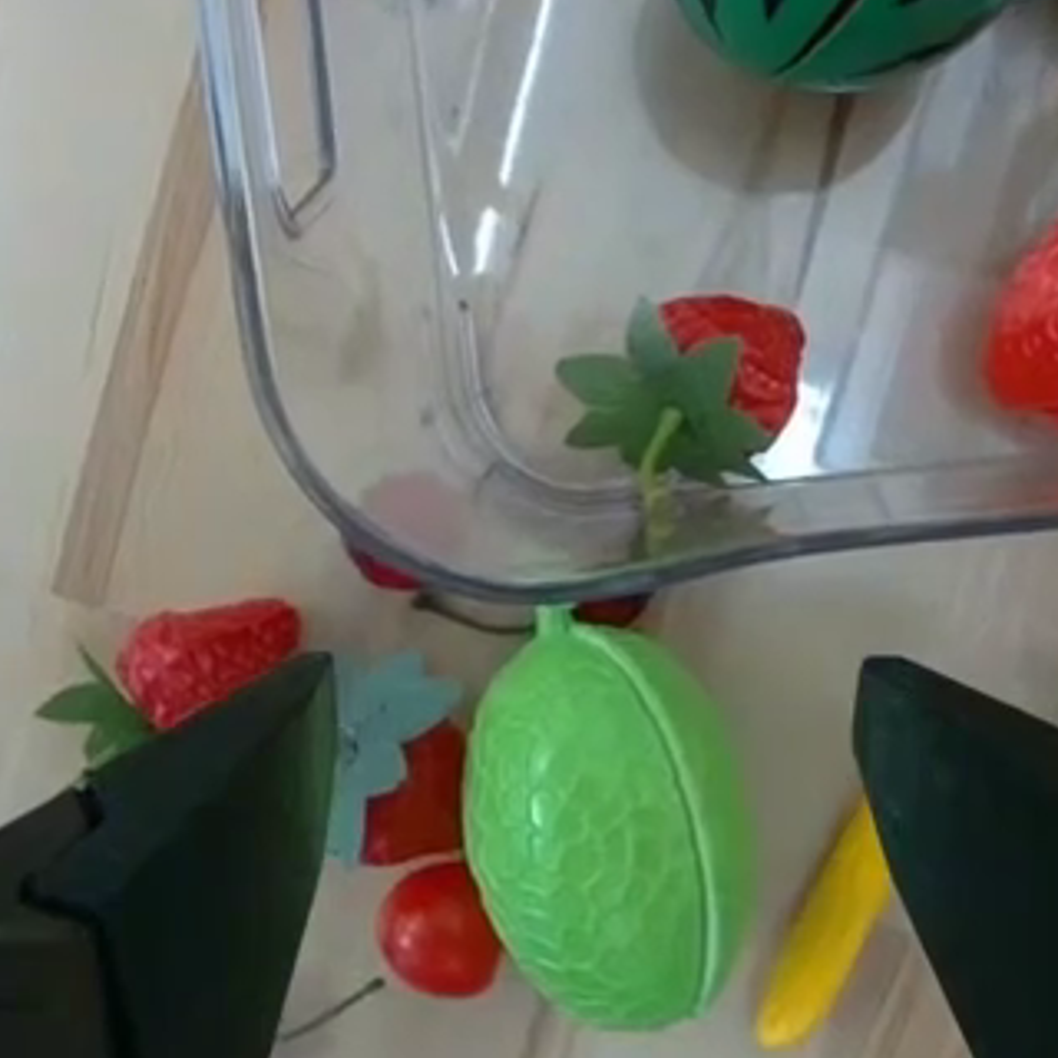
If I'm looking through this camera, how far away is the red tomato @ (438, 937)? In cm, please.

~19.5cm.

I'm about to grab the lime green fruit @ (606, 821). How wide is it? In cm, please.

~4.7cm.

Depth-wise, the tupperware @ (510, 166) or the lime green fruit @ (606, 821): which comes first?

The lime green fruit.

I'm wondering how far the tupperware @ (510, 166) is from the red tomato @ (438, 937). In cm, please.

~15.0cm.

